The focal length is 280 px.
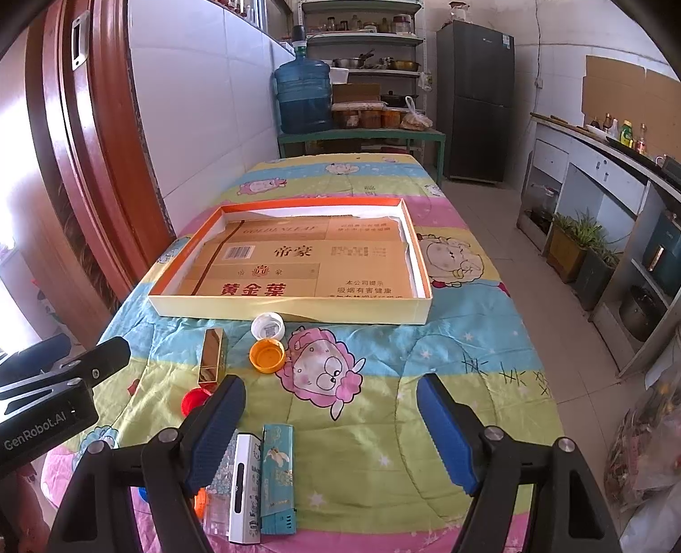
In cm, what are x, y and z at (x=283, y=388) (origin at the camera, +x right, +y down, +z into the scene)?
(-4.6, 9.0, 20.7)

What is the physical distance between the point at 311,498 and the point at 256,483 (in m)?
0.037

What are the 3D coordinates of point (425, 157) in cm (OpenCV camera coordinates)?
(79.7, -113.7, 235.9)

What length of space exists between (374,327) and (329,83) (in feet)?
4.351

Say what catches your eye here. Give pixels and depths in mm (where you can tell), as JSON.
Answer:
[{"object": "red cap", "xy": [193, 400]}, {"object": "water jug", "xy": [303, 96]}, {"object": "white cap", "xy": [267, 326], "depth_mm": 254}, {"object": "fridge", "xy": [476, 98], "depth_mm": 1692}, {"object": "gold box", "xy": [212, 359], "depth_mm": 212}, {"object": "orange cap", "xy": [267, 355], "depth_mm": 228}]

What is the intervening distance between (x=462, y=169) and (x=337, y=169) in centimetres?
188.9

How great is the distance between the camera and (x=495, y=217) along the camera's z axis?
162.0 cm

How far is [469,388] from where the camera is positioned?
19.6 cm

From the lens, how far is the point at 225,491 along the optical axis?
0.405 feet

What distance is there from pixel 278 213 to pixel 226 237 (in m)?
0.094

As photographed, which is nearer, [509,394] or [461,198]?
[509,394]

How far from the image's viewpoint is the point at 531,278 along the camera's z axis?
1121 mm

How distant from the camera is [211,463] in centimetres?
6.6

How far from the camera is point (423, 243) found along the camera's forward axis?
1.213ft

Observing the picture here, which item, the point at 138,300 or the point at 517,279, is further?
the point at 517,279

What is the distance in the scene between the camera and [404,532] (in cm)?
11.3

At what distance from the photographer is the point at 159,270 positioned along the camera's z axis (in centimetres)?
35.2
